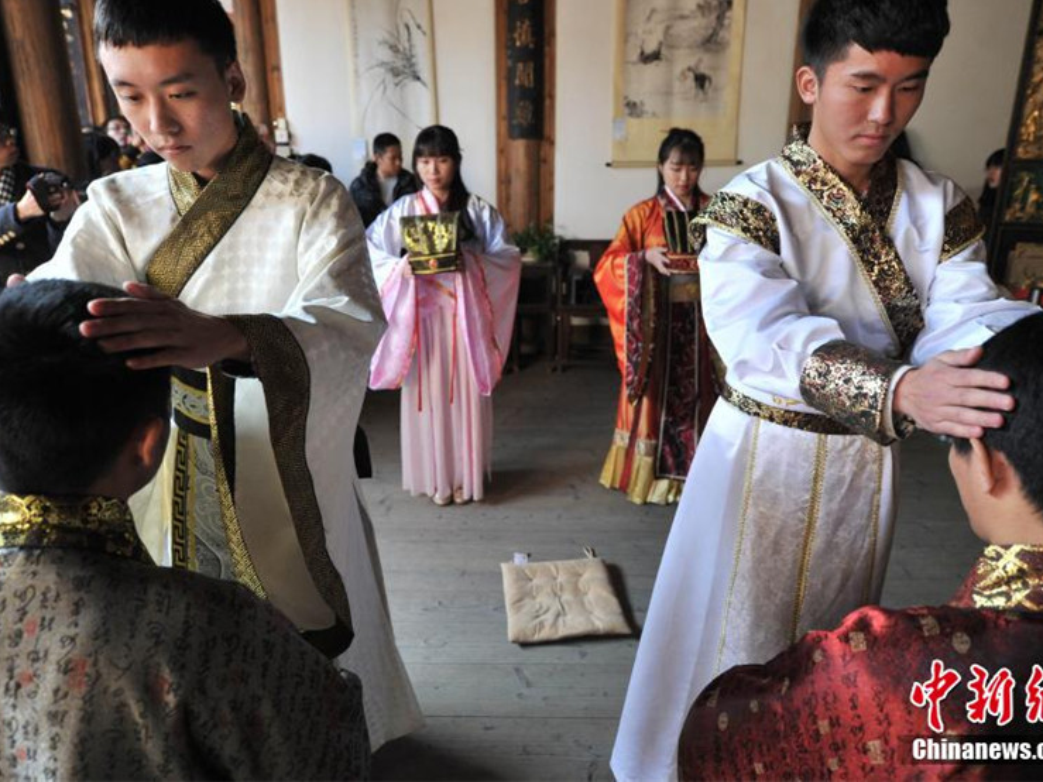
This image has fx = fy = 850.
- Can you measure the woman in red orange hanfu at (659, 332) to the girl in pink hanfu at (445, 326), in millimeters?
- 852 millimeters
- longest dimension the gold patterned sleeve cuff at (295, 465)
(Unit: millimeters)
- 557 millimeters
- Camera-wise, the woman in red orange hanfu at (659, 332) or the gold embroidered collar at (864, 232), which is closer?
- The gold embroidered collar
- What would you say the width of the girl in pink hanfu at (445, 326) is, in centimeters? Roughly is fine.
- 49 centimeters
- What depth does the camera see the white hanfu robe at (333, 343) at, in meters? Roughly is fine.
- 1.38 meters
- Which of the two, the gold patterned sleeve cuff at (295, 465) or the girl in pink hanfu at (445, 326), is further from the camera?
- The girl in pink hanfu
